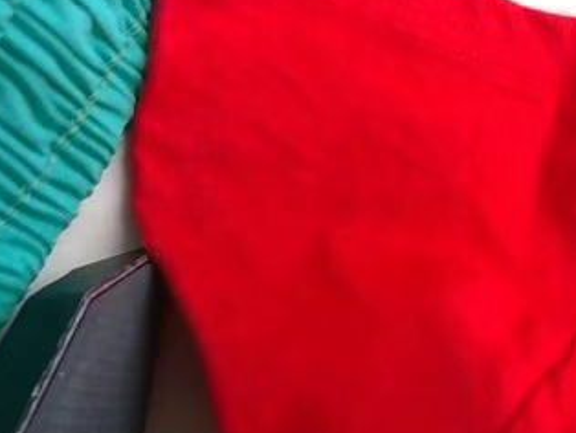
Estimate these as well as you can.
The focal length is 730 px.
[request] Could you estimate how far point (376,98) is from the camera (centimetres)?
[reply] Looks like 11.3 cm.
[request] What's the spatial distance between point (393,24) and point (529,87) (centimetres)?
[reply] That's roughly 3.3 cm.
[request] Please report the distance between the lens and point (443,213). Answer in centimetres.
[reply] I'd say 11.6 cm.
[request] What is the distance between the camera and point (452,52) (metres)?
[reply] About 0.125 m.
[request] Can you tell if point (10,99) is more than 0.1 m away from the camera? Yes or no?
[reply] No
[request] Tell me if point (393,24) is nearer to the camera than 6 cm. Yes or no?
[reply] No
